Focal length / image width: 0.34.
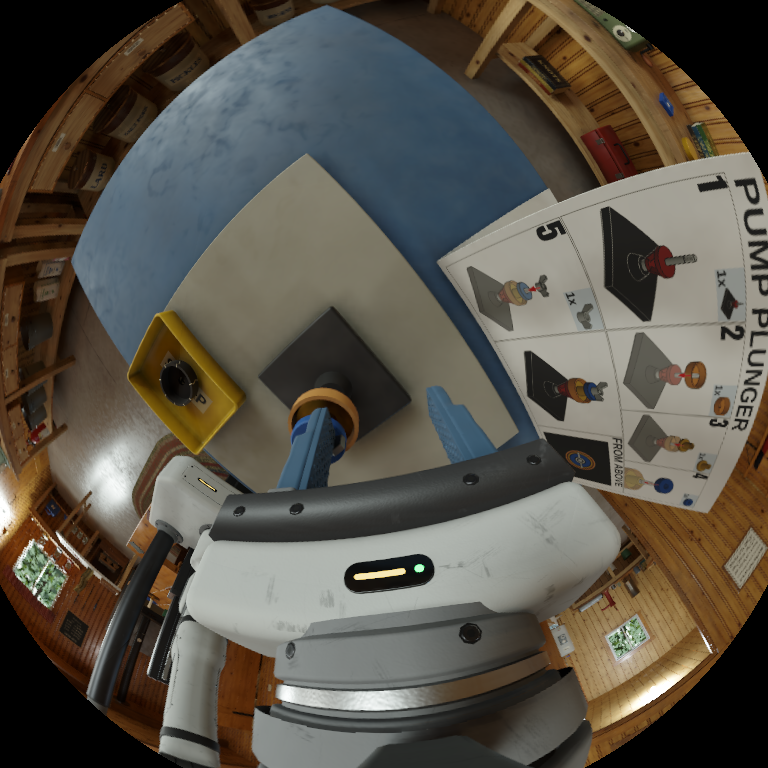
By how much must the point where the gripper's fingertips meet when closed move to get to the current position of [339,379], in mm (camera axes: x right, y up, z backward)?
(-40, 21, -89)

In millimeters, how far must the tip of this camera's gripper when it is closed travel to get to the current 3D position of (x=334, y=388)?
96

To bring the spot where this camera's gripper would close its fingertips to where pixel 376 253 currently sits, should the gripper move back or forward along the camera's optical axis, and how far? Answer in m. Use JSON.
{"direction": "forward", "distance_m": 0.071}

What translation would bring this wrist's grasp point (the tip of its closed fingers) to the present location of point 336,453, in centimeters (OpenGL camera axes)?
(-2.5, -2.5, 1.2)

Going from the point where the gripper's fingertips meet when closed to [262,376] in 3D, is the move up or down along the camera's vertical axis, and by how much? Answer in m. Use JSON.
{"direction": "up", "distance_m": 0.025}

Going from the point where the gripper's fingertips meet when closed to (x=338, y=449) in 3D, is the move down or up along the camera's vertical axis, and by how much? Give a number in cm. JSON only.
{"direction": "down", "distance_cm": 2.2}

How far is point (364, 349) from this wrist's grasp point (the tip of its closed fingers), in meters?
0.10

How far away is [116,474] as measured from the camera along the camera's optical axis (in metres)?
1.39

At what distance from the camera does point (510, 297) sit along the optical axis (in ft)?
0.70

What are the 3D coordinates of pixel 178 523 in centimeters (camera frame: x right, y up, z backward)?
(-48.8, -33.1, -42.1)

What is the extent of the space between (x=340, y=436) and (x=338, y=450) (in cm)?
1.1

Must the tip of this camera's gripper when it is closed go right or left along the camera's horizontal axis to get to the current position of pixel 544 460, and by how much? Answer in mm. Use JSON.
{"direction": "right", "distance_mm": 51}

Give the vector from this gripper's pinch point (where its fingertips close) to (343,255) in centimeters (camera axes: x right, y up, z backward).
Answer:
(-3.7, 14.3, -6.9)

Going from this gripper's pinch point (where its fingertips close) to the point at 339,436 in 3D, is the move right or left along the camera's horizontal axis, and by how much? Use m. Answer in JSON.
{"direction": "left", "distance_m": 0.025}

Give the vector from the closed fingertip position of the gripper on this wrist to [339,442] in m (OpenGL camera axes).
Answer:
(-0.024, -0.018, 0.010)

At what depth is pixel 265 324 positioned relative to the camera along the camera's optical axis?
0.825ft

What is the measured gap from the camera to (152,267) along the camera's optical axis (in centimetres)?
21.7

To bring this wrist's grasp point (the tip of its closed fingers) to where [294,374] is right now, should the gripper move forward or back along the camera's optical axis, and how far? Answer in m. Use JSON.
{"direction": "forward", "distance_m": 0.093}
